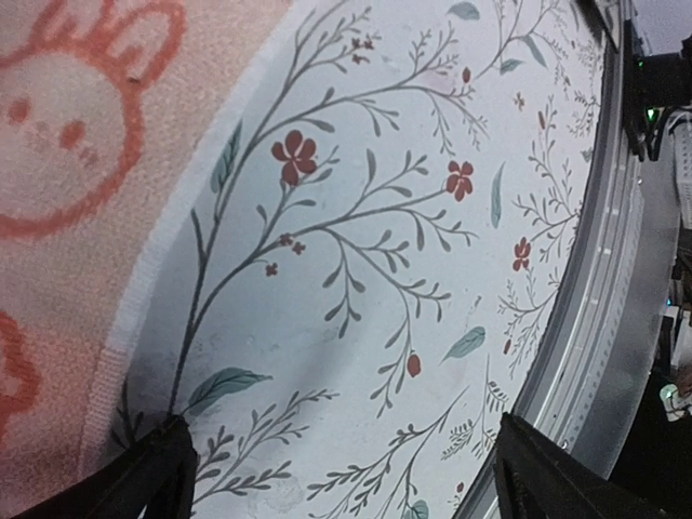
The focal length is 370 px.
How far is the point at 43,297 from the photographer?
0.07m

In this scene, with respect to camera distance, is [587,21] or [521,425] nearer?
[521,425]

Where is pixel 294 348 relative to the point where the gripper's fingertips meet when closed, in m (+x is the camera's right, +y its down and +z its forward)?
(-0.015, -0.022, 0.019)

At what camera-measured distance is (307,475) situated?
0.12 m

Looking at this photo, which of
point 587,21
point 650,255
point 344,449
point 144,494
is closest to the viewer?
point 144,494

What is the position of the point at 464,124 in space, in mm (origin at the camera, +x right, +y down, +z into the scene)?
(51, -55, 144)

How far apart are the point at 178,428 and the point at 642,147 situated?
0.45 metres

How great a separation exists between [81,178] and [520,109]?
0.630ft

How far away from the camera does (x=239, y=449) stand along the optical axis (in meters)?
0.10

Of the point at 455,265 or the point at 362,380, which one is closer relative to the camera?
the point at 362,380

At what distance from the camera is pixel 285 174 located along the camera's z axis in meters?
0.10

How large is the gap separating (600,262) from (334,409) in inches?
9.86

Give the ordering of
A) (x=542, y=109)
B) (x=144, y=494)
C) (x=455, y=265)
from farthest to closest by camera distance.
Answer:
(x=542, y=109) > (x=455, y=265) > (x=144, y=494)

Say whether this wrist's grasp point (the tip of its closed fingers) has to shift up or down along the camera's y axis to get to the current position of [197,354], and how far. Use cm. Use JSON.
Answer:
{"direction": "up", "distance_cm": 2.4}

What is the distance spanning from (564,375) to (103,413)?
0.28m

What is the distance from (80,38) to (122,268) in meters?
0.06

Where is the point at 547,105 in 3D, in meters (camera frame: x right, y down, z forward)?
(0.122, -0.089, 0.185)

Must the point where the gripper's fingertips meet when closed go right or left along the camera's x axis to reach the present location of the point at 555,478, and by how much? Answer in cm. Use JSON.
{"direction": "right", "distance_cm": 4.5}

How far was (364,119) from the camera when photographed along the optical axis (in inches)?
4.63

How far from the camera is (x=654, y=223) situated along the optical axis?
0.38 metres

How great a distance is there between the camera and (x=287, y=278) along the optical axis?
0.357 feet

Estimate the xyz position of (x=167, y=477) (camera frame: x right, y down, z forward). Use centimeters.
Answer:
(-4.6, 5.8, 7.7)

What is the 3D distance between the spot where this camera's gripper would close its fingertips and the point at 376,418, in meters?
0.04

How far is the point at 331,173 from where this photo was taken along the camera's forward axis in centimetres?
11.3

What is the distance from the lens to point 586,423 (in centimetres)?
29.1

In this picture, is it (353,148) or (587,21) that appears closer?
(353,148)

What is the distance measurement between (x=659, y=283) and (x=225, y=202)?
64.3 centimetres
